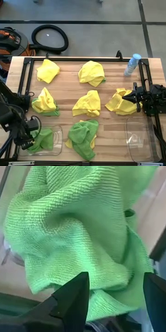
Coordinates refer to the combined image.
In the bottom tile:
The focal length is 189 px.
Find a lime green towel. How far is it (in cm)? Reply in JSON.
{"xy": [80, 225], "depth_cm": 14.8}
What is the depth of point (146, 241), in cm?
26.7
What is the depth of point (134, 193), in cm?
22.4
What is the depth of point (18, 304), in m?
0.227
